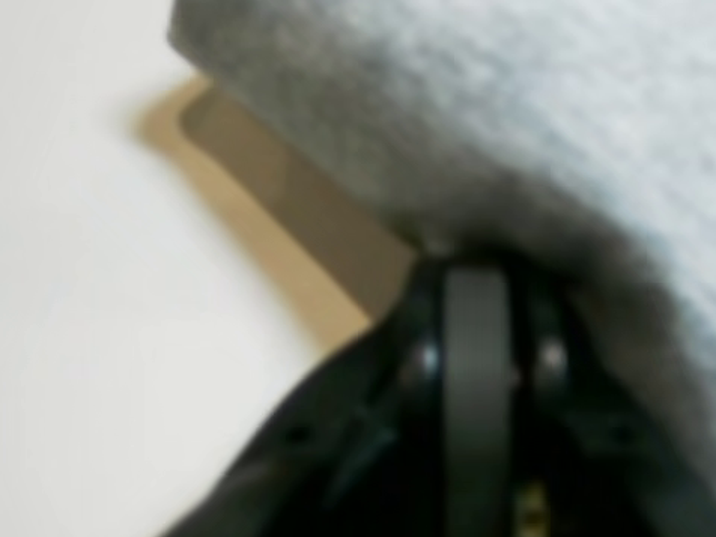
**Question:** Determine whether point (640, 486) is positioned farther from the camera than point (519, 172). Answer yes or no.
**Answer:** No.

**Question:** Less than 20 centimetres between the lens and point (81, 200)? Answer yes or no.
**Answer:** Yes.

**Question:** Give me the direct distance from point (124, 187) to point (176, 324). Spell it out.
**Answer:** Three centimetres.

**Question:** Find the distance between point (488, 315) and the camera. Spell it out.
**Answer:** Ten centimetres.

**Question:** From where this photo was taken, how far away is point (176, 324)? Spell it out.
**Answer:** Fifteen centimetres.

